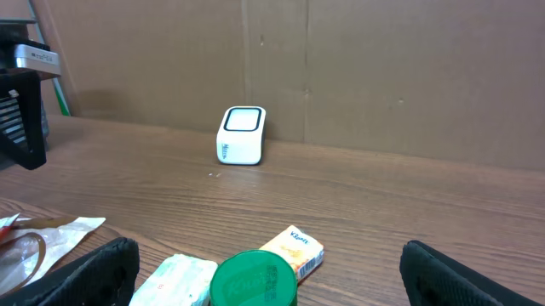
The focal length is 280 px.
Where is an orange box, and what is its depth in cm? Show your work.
Position in the image: (293, 250)
Opposite edges: (277, 235), (315, 267)
Apparent span = √((315 - 277)² + (267 - 235)²) = 50 px
Actual span ≈ 5.7 cm
Distance from the camera = focal length · actual span / apparent span = 280 · 5.7 / 50 = 31.9 cm
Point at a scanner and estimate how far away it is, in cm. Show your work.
Position in the image: (243, 134)
Opposite edges: (217, 133), (263, 137)
Apparent span = √((263 - 217)² + (137 - 133)²) = 46 px
Actual span ≈ 9.2 cm
Distance from the camera = focal length · actual span / apparent span = 280 · 9.2 / 46 = 56.0 cm
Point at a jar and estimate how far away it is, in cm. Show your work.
Position in the image: (254, 279)
Opposite edges: (213, 277), (295, 277)
Apparent span = 295 - 213 = 82 px
Actual span ≈ 6.3 cm
Distance from the camera = focal length · actual span / apparent span = 280 · 6.3 / 82 = 21.5 cm
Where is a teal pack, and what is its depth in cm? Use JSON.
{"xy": [174, 279], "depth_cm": 27.9}
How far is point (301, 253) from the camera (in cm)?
30.8
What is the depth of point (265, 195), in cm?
45.7
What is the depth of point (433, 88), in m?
0.51
